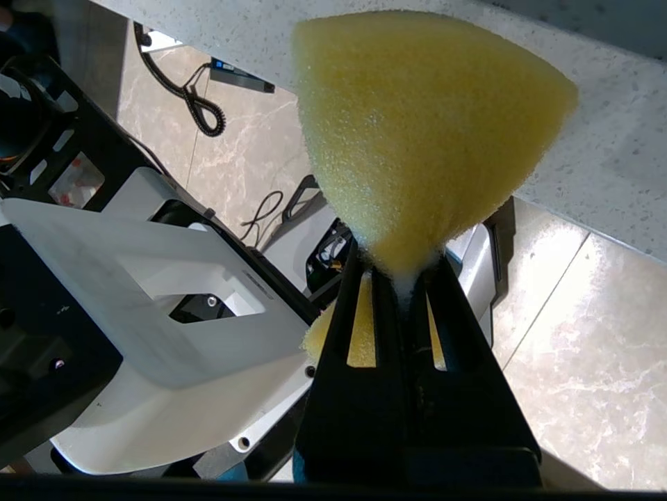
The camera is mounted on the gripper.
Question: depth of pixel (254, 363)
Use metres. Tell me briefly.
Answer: I'd say 0.309 meters.

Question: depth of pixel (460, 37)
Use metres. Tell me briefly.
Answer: I'd say 0.090 meters.

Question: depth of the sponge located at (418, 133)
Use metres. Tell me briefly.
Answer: I'd say 0.094 meters.

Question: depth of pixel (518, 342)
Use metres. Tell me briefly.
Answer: I'd say 1.238 meters.

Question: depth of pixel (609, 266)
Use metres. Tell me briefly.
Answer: I'd say 1.085 meters.

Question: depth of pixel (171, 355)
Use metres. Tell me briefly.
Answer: I'd say 0.244 meters.

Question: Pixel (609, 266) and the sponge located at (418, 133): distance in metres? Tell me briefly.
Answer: 1.200 meters

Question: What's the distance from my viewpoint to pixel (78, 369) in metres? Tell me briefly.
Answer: That's 0.204 meters.

